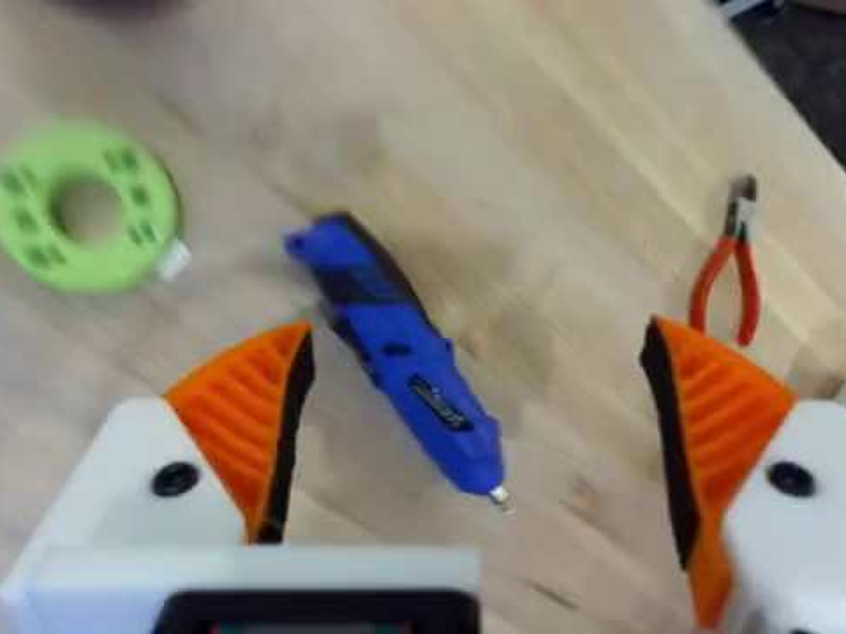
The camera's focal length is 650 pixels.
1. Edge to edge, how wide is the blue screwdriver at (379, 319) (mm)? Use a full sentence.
From the image, the width of the blue screwdriver at (379, 319) is estimated at 52 millimetres.
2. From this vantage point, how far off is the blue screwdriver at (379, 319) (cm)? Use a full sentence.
The estimated depth of the blue screwdriver at (379, 319) from the camera is 38.7 centimetres.
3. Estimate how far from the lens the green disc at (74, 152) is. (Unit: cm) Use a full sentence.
The green disc at (74, 152) sits 34.2 centimetres from the camera.
